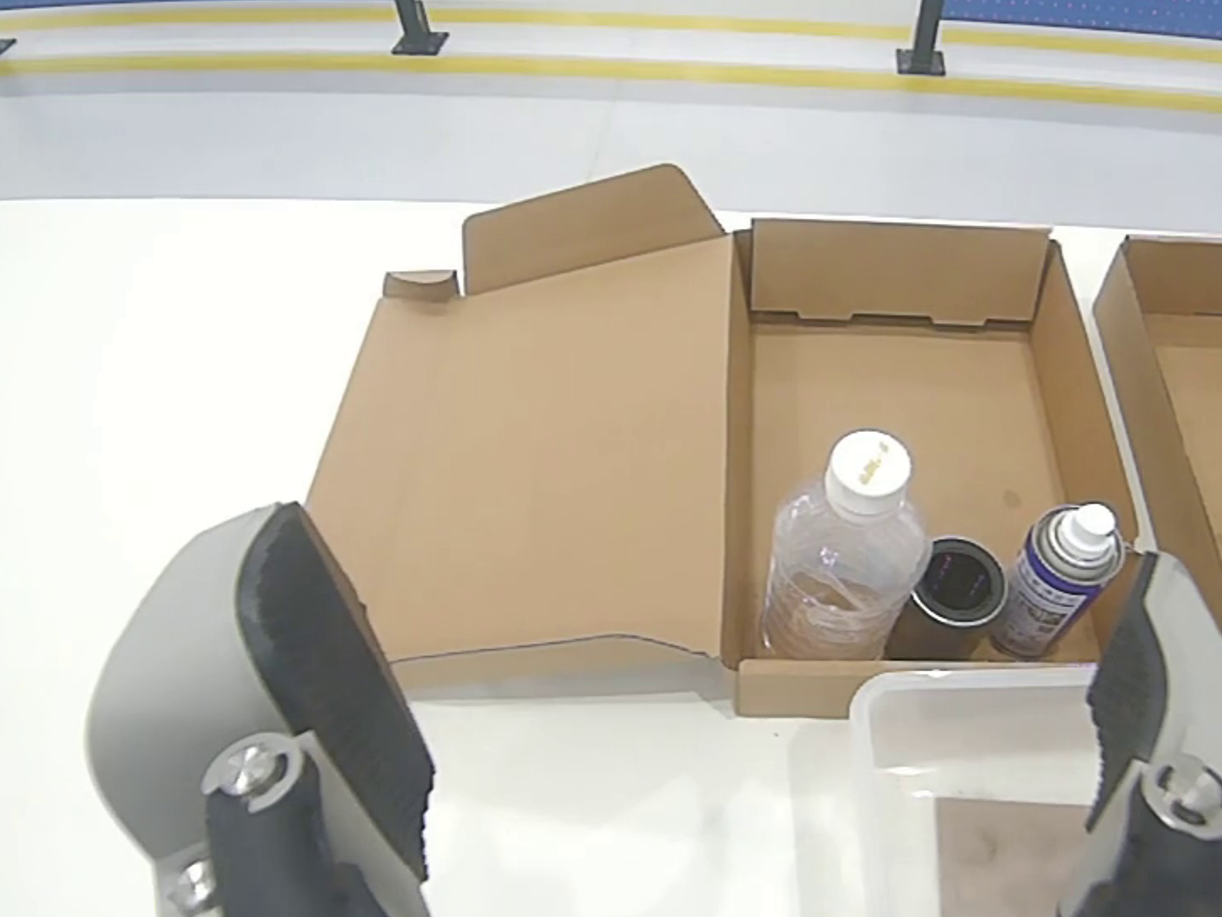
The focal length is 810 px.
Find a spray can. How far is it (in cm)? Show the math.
Pixel: (1072, 552)
Edge pixels: (1020, 550), (1088, 606)
Apparent size = √((1088 - 1020)² + (606 - 550)²) = 88 px
Real size ≈ 4.1 cm
Depth = focal length × real size / apparent size = 810 × 4.1 / 88 = 37.7 cm
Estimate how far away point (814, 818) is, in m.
0.405
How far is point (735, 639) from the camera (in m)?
0.424
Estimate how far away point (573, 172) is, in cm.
203.4
